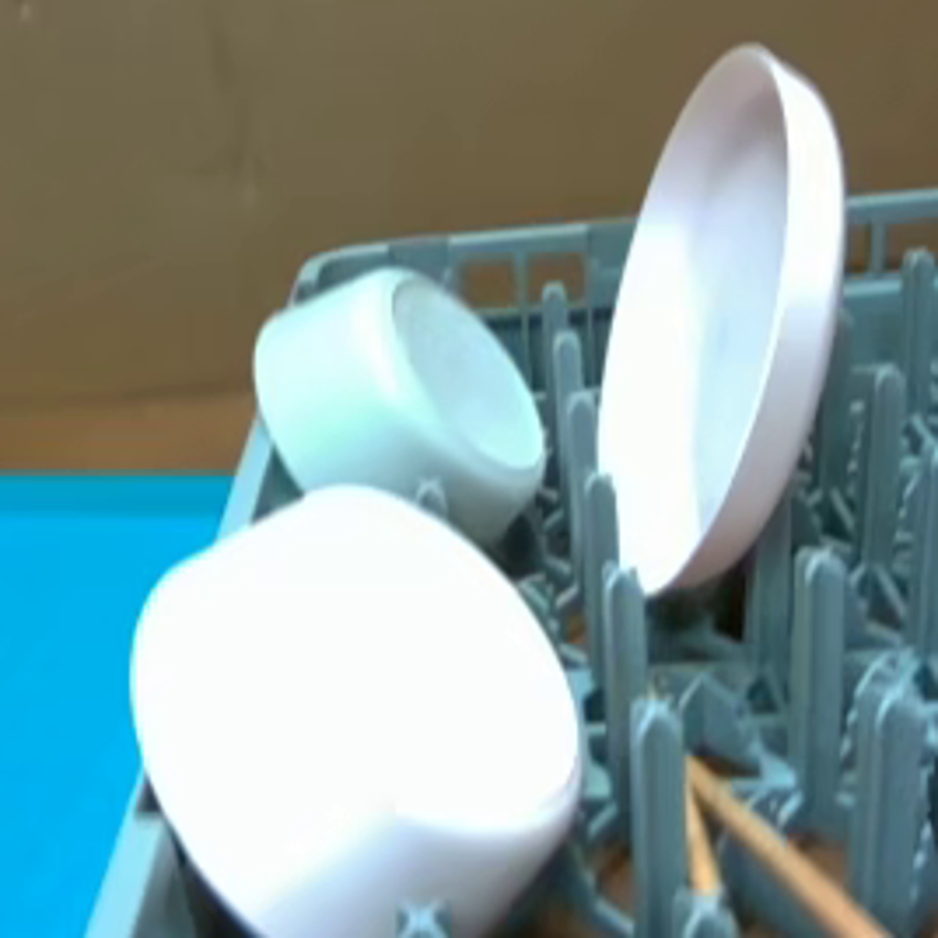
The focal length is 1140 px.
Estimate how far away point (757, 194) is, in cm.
39.9
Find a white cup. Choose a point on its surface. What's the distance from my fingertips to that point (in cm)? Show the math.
Where the fingertips would meet: at (383, 734), depth ≈ 9.5 cm
White cup: at (390, 390), depth ≈ 36.7 cm
Forward = object depth - fingertip depth = 36.7 - 9.5 = 27.2 cm
Right of the fingertips ≈ 0.2 cm
Down from the fingertips ≈ -1.1 cm
Distance = sqrt(forward^2 + right^2 + down^2) = sqrt(27.2^2 + 0.2^2 + (-1.1)^2) = 27.2 cm
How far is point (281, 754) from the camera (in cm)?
23.1
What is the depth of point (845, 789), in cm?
32.1
